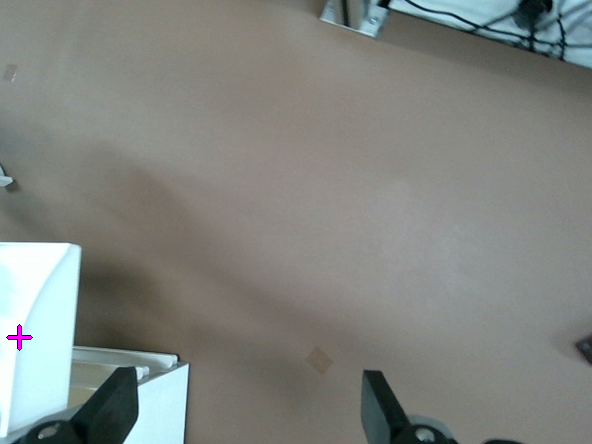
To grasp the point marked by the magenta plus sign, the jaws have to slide left.
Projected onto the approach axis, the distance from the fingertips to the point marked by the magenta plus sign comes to 13.7 cm.
